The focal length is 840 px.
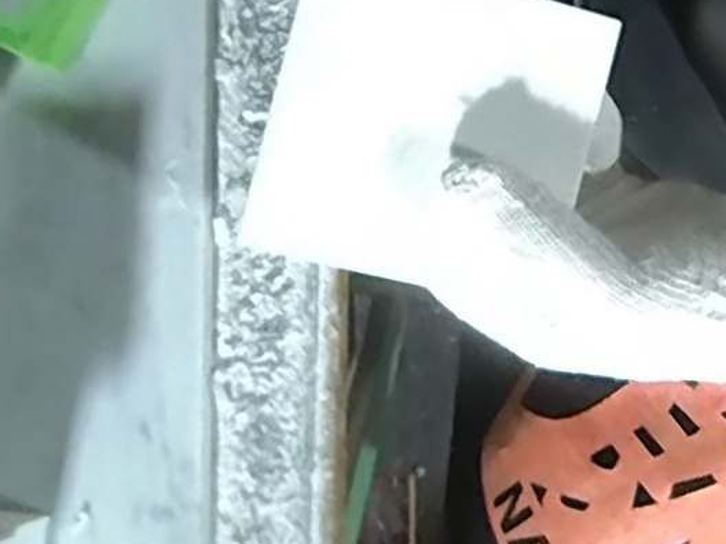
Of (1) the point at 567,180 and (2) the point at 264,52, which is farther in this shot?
(2) the point at 264,52

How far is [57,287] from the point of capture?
41.7 centimetres

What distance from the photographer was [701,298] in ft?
0.819

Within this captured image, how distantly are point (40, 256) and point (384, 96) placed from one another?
20.9 centimetres

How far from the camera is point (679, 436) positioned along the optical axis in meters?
0.404

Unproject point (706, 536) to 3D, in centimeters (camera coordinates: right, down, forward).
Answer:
(17.0, 13.3, 40.7)

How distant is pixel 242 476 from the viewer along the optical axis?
40.2cm

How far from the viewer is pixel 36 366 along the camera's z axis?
422mm

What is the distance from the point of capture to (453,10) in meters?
0.261

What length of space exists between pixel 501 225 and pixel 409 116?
47 millimetres

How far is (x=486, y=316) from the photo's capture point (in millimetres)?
288

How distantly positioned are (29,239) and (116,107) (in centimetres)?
6.7

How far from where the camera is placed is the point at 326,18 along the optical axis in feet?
0.875

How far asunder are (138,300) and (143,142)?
0.069 meters

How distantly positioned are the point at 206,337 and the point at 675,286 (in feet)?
0.730

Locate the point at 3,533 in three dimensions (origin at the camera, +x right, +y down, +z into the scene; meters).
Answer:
(-0.130, 0.098, 0.396)

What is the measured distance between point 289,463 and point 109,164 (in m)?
0.153

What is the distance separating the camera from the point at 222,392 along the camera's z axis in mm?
404

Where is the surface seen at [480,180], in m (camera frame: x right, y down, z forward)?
(0.036, -0.028, 0.254)
